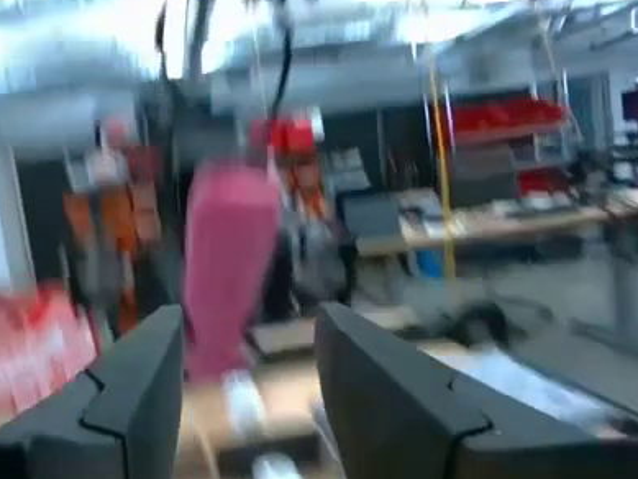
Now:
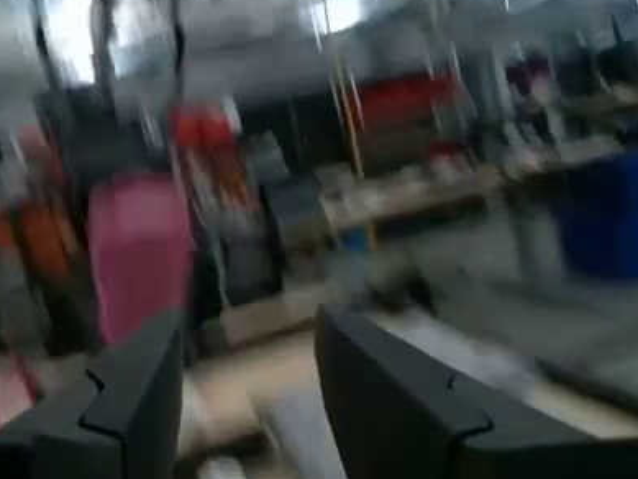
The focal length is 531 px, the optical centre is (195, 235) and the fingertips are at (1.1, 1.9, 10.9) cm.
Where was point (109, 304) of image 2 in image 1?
[191, 286]
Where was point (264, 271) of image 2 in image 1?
[336, 283]
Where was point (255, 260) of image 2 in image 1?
[326, 269]
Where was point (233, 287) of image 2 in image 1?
[303, 294]
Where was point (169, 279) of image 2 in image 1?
[252, 272]
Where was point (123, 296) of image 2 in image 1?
[205, 280]
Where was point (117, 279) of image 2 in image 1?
[207, 264]
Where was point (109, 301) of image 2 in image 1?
[191, 283]
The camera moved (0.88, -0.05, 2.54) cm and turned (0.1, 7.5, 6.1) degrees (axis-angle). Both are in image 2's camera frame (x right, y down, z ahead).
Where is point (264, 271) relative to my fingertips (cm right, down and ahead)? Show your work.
Same point in image 1: (336, 283)
Lens distortion: small
With the camera's turn undone = (336, 283) rotated by (-0.1, -7.5, -6.1) degrees = (268, 271)
Disparity in x = 268 - 264 = 4 px, too small to triangulate
Depth ≈ 31.8 cm
Right of the camera = (x - centre x) * depth / focal length = (264 - 195) * 31.8 / 531 = 4.1 cm
Down from the camera = (y - centre y) * depth / focal length = (271 - 235) * 31.8 / 531 = 2.2 cm
From the fingertips = (right, down, depth) - fingertips = (4.1, 2.2, 31.8) - (1.1, 1.9, 10.9) = (3.0, 0.3, 20.9) cm
Would closing now pinch that exact spot? no
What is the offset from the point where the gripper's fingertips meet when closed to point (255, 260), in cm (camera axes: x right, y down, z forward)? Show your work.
Same point in image 1: (326, 269)
Lens distortion: small
With the camera's turn undone = (326, 269) rotated by (-0.1, -7.5, -6.1) degrees = (257, 259)
Disparity in x = 257 - 255 = 2 px, too small to triangulate
Depth ≈ 31.3 cm
Right of the camera = (x - centre x) * depth / focal length = (255 - 195) * 31.3 / 531 = 3.5 cm
Down from the camera = (y - centre y) * depth / focal length = (260 - 235) * 31.3 / 531 = 1.5 cm
From the fingertips = (right, down, depth) - fingertips = (3.5, 1.5, 31.3) - (1.1, 1.9, 10.9) = (2.4, -0.4, 20.4) cm
Would closing now pinch that exact spot? no
